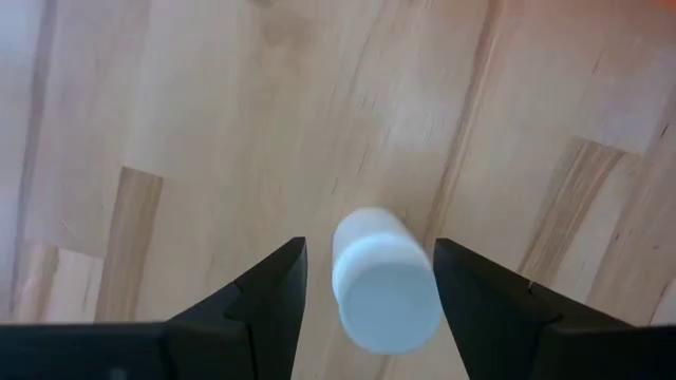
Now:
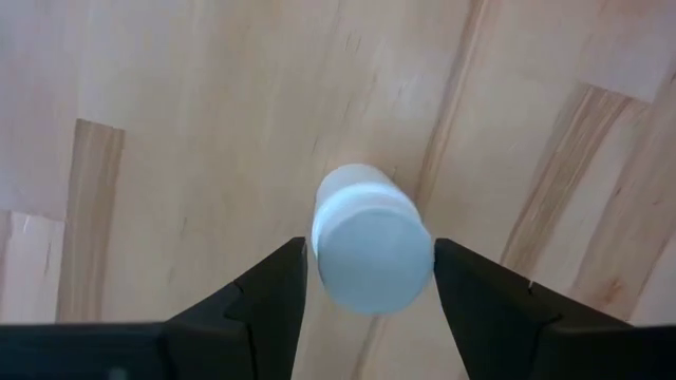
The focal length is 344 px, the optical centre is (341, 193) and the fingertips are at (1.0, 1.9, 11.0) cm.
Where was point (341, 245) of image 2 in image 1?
[360, 290]
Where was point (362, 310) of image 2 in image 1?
[378, 351]
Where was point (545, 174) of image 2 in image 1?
[546, 220]
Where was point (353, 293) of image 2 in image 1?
[371, 334]
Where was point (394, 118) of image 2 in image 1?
[406, 166]
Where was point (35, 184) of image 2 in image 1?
[81, 224]
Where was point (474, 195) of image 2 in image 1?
[480, 237]
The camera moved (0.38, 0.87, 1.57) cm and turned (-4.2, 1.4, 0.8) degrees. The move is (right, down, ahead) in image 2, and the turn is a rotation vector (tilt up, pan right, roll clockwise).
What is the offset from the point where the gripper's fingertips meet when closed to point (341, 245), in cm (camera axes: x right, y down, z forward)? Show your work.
Same point in image 1: (360, 290)
Lens distortion: small
With the camera's turn undone = (360, 290) rotated by (4.2, -1.4, -0.8) degrees = (352, 263)
Parallax in y = 263 − 245 = 18 px
Pixels from centre = 263 − 193 = 70 px
Depth = (focal length × move down − pixels from centre × move ahead) ÷ parallax = (344 × 0.87 − 70 × 1.57) ÷ 18 = (299.28 − 109.9) ÷ 18 = 189.38 ÷ 18 = 10.5 cm
Right of the camera = (x − centre x) × depth ÷ focal length = (341 − 341) × 10.5 ÷ 344 = 0.0 cm
Down from the camera = (y − centre y) × depth ÷ focal length = (245 − 193) × 10.5 ÷ 344 = 1.6 cm
Offset = (right, down, depth) − fingertips = (0.0, 1.6, 10.5) − (1.0, 1.9, 11.0) = (-1.0, -0.3, -0.5) cm
Is that point where the fingertips would close? yes
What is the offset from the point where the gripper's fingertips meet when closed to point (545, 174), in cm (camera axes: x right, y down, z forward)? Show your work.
Same point in image 1: (546, 220)
Lens distortion: small
With the camera's turn undone = (546, 220) rotated by (4.2, -1.4, -0.8) degrees = (534, 192)
Parallax in y = 192 − 174 = 18 px
Pixels from centre = 192 − 193 = -1 px
Depth = (focal length × move down − pixels from centre × move ahead) ÷ parallax = (344 × 0.87 − (-1) × 1.57) ÷ 18 = (299.28 − (-1.57)) ÷ 18 = 300.85 ÷ 18 = 16.7 cm
Right of the camera = (x − centre x) × depth ÷ focal length = (545 − 341) × 16.7 ÷ 344 = 9.9 cm
Down from the camera = (y − centre y) × depth ÷ focal length = (174 − 193) × 16.7 ÷ 344 = -0.9 cm
Offset = (right, down, depth) − fingertips = (9.9, -0.9, 16.7) − (1.0, 1.9, 11.0) = (8.9, -2.8, 5.7) cm
Is that point where the fingertips would close? no
